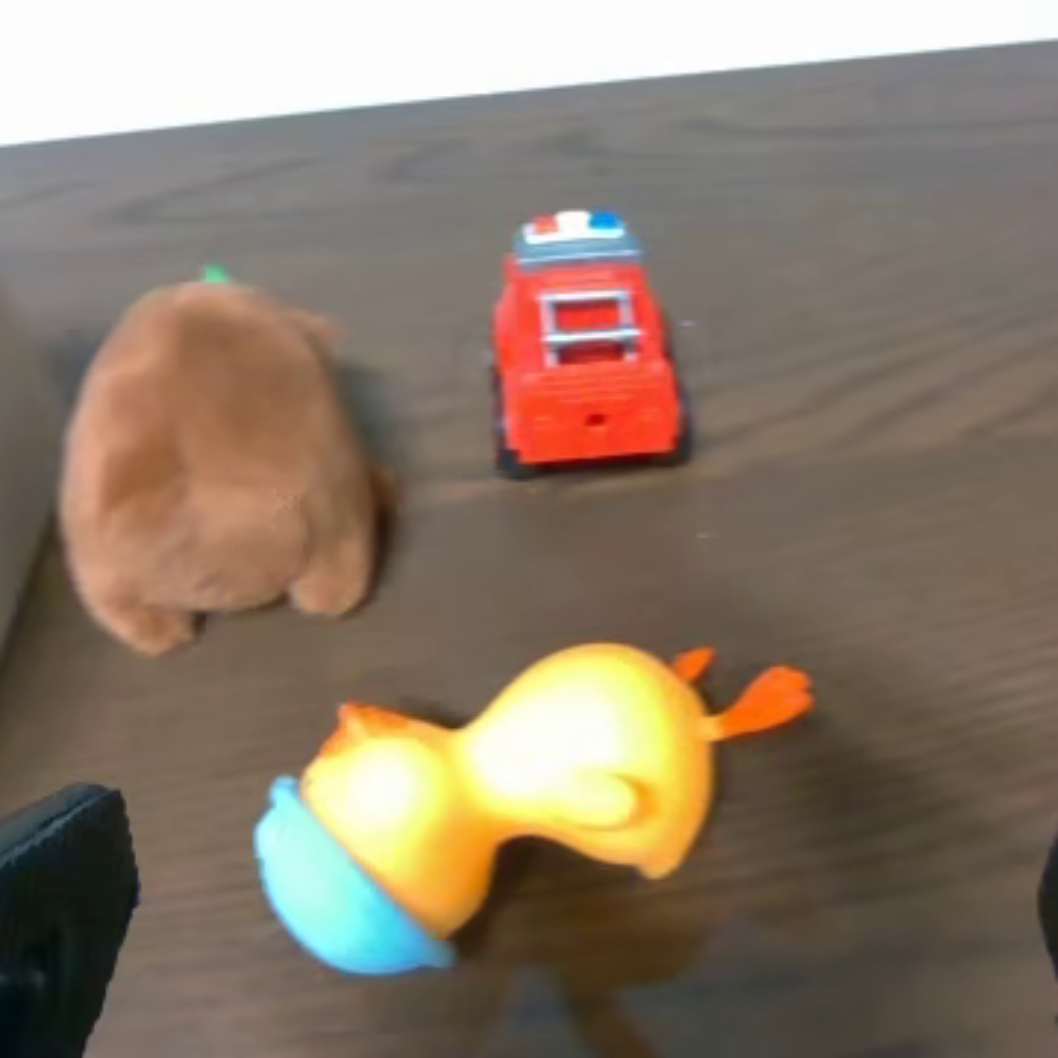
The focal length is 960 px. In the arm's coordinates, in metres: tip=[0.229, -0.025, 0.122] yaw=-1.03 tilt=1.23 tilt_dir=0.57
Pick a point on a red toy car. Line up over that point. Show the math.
Red toy car: at (586, 380)
Spot straight below the gripper: below the image
Gap right in the image ~ -0.004 m
Gap up in the image ~ 0.191 m
Image right, in the arm's axes = (cos(yaw), sin(yaw)) = (cos(-1.03), sin(-1.03)) = (0.515, -0.857)
Image up, in the arm's axes = (-sin(yaw), cos(yaw)) = (0.857, 0.515)
Move = gap right * image right + gap up * image up = -0.004 * (0.515, -0.857) + 0.191 * (0.857, 0.515) = (0.162, 0.102) m
Target = tip + move = (0.229, -0.025) + (0.162, 0.102) = (0.391, 0.077) m
Length of the move = sqrt(0.162**2 + 0.102**2) = 0.191 m
Lined up to begin with (within 0.02 m)? 0.191 >= 0.02, so no
